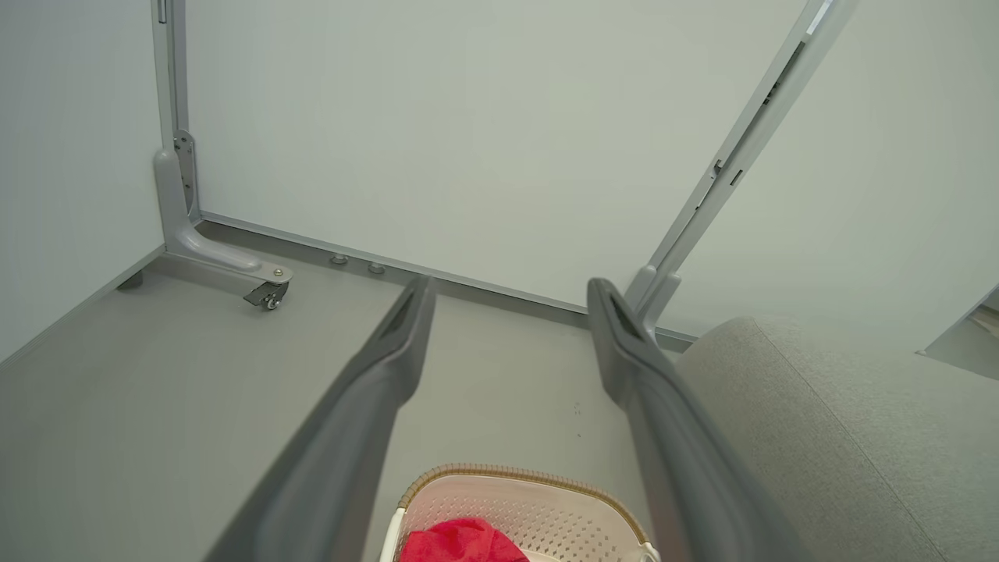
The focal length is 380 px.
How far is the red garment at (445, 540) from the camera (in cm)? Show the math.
Actual size ~ 12.3 cm
Opposite edges: (407, 540), (510, 540)
Size in the image = 510 - 407 = 103 px
Depth = focal length * actual size / size in the image = 380 * 12.3 / 103 = 45.4 cm
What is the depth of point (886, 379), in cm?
51.1
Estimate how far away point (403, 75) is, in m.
0.635
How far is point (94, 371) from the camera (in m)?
0.518
